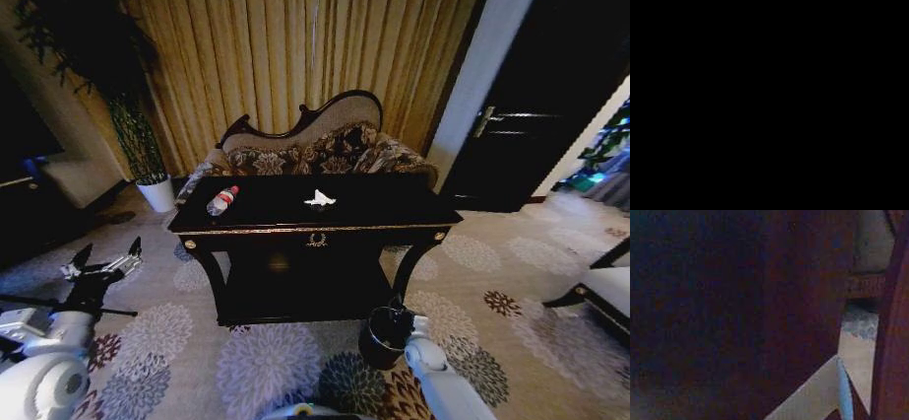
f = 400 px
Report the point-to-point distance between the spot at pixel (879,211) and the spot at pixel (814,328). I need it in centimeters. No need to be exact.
Approx. 47 centimetres
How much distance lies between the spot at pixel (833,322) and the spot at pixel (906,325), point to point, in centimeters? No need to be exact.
Approx. 40 centimetres
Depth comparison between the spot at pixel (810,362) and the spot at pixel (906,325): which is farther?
The spot at pixel (810,362)
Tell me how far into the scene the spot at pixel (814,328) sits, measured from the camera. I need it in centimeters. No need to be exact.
Approx. 86 centimetres
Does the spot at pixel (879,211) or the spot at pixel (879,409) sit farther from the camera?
The spot at pixel (879,211)
